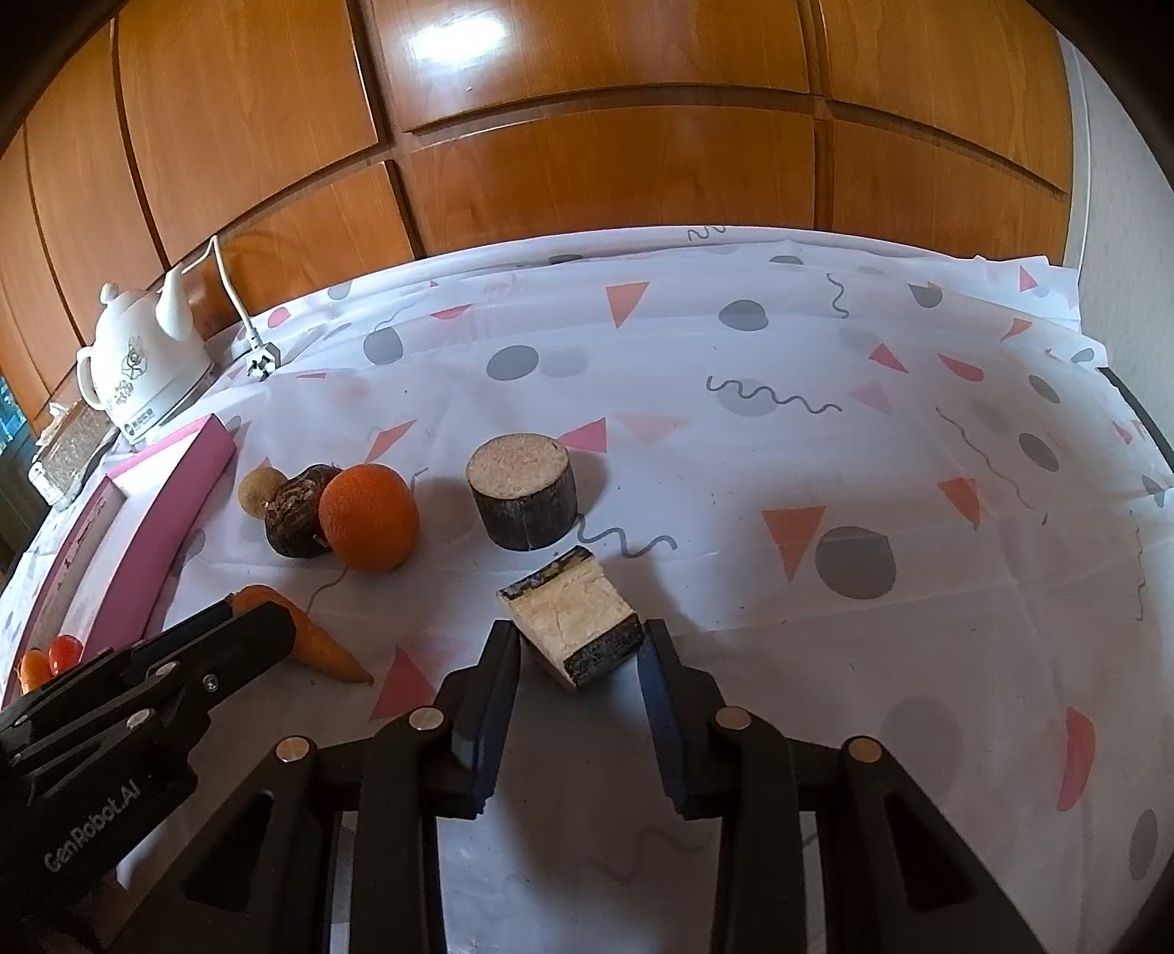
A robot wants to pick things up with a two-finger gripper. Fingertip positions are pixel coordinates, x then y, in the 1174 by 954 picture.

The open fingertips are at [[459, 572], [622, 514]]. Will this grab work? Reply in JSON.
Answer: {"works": false, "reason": "slips"}

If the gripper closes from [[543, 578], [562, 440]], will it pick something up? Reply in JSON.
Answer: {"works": true}

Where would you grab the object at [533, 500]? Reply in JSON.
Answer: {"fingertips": [[453, 522], [602, 476]]}

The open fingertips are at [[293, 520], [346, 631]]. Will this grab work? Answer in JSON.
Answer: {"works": false, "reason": "slips"}

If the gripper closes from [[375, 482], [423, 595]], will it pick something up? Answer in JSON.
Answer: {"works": true}

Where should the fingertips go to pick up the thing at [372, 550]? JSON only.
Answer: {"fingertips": [[324, 583], [445, 497]]}

